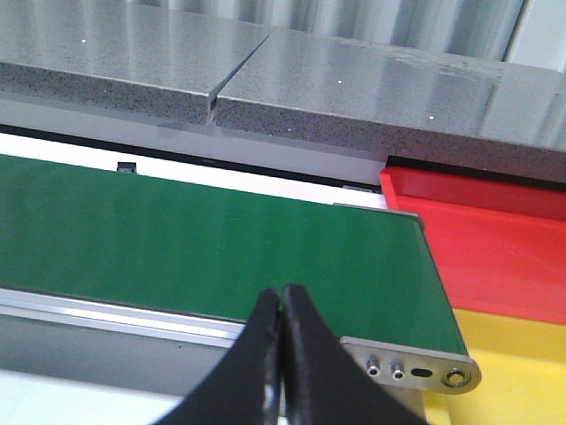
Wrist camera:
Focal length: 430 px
The side of the image the yellow tray at column 522, row 354 must move toward to reach the metal end bracket at column 416, row 367 is the left.
In image terms, the vertical direction the red tray at column 495, row 239 must move to reach the yellow tray at column 522, row 354 is down.
the depth move for the red tray at column 495, row 239 to reach the metal end bracket at column 416, row 367, relative to the camera, is closer
The vertical direction in the image that takes the gripper toward the metal end bracket at column 416, row 367 is down.
The sideways direction that takes the gripper away from the red tray at column 495, row 239 is left.
the depth move for the yellow tray at column 522, row 354 to reach the red tray at column 495, row 239, relative to the camera, is farther
